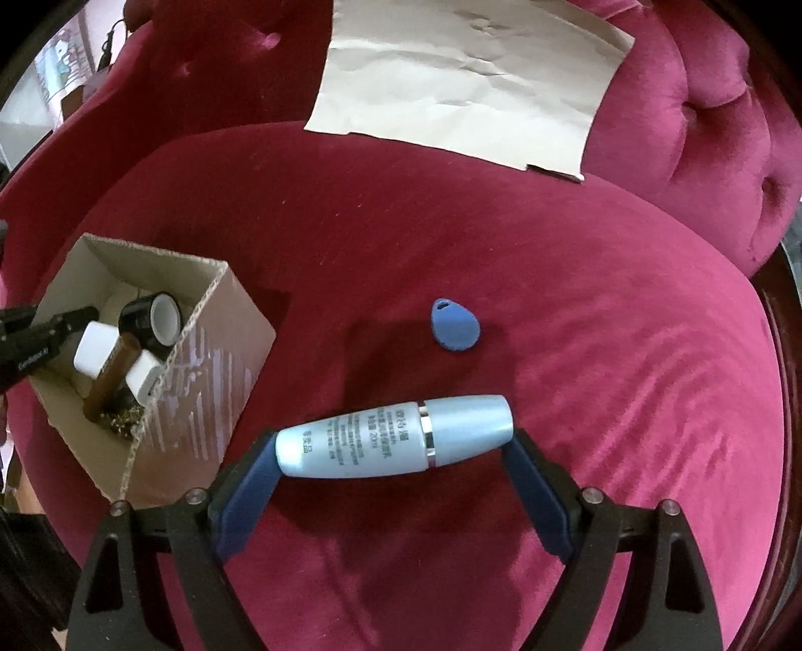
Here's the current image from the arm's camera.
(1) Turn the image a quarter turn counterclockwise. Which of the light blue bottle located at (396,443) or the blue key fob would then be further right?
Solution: the light blue bottle
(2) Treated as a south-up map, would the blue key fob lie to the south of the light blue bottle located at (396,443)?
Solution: yes
